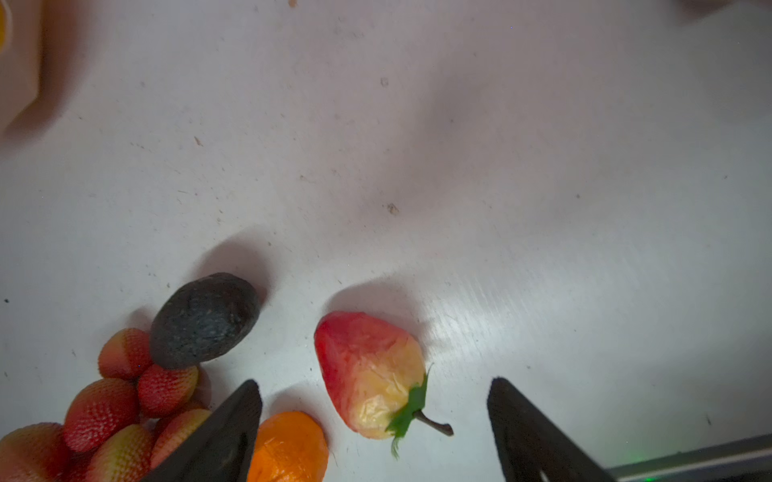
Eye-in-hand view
Operator: For the quickest grab of the dark avocado, should the gripper parked at the left or right edge of the picture be used?
Robot: left
Operator: If the dark avocado tows the strawberry seen at (367, 368) behind it, which way is the pair heading in the image, left or right?
Robot: left
